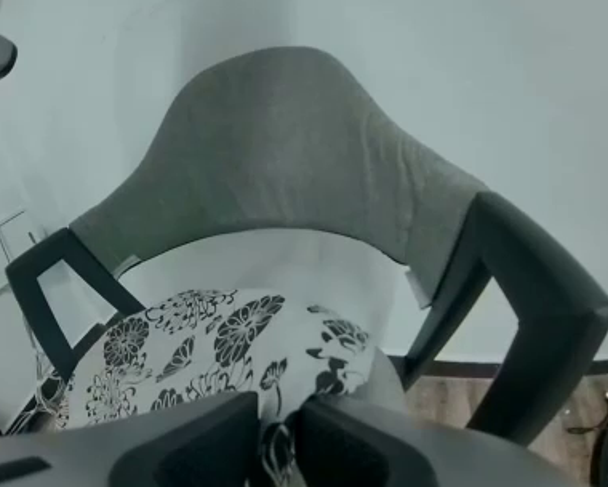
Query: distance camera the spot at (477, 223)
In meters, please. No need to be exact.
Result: 0.14 m
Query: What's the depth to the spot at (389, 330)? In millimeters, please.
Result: 567 mm
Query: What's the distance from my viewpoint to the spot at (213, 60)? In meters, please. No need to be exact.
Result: 0.36 m
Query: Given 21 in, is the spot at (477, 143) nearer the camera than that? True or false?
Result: true
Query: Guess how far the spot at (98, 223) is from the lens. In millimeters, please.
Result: 287 mm
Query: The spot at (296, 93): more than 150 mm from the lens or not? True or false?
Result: true
